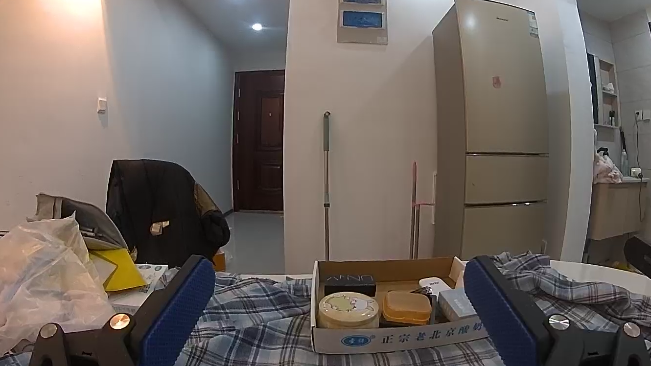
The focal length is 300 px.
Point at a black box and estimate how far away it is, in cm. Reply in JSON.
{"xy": [349, 283], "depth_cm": 37.6}
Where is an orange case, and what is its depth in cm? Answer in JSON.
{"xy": [406, 307], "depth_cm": 33.5}
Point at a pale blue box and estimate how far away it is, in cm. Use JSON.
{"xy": [455, 302], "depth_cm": 33.3}
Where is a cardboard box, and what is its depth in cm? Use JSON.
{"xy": [389, 333], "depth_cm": 29.0}
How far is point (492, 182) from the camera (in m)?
1.34
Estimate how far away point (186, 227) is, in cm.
133.5
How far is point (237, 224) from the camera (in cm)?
362.6
